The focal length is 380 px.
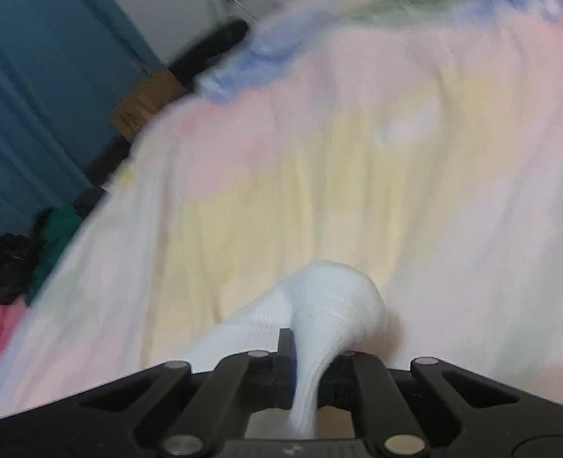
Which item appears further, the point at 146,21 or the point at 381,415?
the point at 146,21

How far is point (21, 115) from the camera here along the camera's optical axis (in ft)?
4.265

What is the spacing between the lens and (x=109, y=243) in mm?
422

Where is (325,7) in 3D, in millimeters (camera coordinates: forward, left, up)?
(535, -66, 355)

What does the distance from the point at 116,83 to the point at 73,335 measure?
1.587 m

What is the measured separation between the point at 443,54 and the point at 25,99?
1.655 meters

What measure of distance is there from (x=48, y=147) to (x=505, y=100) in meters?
1.658

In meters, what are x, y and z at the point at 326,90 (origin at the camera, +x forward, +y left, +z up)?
(0.366, -0.044, 0.140)

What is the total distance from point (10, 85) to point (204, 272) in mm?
1617

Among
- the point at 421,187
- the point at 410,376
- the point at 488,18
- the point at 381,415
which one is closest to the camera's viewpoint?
the point at 381,415

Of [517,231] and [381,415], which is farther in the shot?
[517,231]

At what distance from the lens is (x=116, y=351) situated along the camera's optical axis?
274mm

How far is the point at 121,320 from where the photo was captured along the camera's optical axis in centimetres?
30.2

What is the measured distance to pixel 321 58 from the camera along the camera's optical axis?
0.430 metres

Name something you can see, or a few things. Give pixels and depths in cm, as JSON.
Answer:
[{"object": "bedspread", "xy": [467, 184], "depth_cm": 19.5}]

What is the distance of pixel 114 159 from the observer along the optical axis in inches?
61.52

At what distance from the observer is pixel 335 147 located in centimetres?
29.2

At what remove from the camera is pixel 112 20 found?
1.540 m
